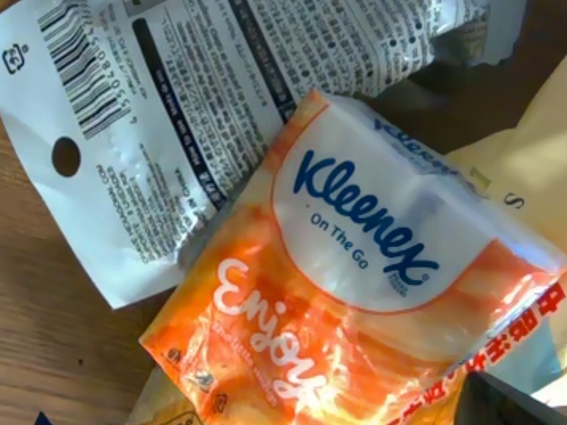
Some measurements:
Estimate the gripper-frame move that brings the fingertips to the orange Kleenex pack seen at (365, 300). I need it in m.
right 0.029, up 0.019, forward 0.006
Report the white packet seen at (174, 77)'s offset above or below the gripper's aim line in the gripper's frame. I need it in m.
up 0.049
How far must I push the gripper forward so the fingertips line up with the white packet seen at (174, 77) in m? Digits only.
0.054
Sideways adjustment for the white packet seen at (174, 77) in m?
left 0.007
